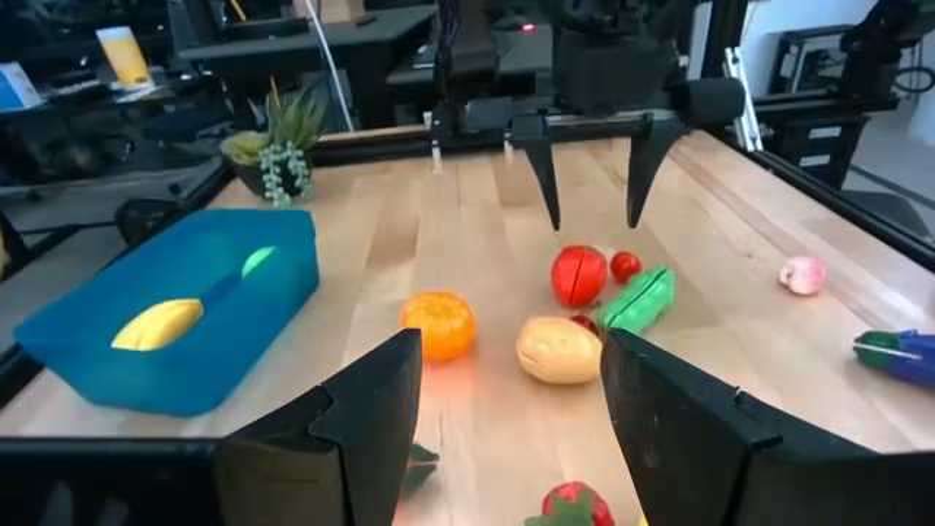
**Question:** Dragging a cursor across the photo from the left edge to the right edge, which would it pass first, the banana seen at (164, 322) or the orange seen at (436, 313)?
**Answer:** The banana.

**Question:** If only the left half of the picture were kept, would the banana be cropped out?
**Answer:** No.

